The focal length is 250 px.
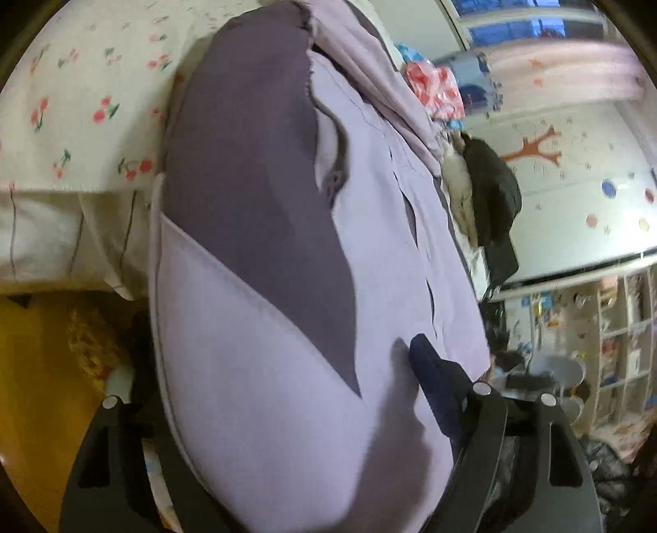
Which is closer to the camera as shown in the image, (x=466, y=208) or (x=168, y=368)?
(x=168, y=368)

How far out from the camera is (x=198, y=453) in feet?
0.15

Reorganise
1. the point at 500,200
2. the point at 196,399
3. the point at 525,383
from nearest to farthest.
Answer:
the point at 196,399
the point at 500,200
the point at 525,383

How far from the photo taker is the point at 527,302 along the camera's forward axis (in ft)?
4.95

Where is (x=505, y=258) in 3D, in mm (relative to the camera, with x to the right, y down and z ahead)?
(1191, -131, 1410)

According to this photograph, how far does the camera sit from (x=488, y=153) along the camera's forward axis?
0.76 metres

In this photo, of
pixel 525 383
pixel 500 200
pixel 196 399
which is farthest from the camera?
pixel 525 383

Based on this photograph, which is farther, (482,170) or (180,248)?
(482,170)

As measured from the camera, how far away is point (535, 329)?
1.46 metres

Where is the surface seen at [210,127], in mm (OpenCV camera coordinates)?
(-41, -52, 70)

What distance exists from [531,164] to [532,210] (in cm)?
37.2

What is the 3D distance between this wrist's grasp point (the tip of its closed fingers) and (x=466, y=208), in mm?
874

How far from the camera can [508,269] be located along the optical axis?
1426 mm

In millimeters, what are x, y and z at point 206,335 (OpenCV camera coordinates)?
(-31, 15, 58)

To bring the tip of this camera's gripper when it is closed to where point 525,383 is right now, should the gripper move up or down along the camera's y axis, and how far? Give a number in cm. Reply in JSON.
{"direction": "down", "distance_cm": 45.9}

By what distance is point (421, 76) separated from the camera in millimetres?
777

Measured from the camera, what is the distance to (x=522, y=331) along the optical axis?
1513 millimetres

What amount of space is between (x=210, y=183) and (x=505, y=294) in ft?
6.72

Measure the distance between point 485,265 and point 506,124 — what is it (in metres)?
1.39

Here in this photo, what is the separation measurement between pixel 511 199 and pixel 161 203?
3.160 ft

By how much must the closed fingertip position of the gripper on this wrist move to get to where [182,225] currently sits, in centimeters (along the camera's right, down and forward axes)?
(-4.1, -4.9, -6.9)

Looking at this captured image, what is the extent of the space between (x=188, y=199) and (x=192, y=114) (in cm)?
3.7

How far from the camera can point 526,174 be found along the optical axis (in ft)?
4.44

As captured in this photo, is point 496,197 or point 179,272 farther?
point 496,197

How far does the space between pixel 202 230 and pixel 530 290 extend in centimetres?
207.1

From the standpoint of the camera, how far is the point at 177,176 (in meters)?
0.06

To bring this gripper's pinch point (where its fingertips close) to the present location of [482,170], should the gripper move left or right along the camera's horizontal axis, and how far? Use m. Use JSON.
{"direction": "right", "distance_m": 0.551}
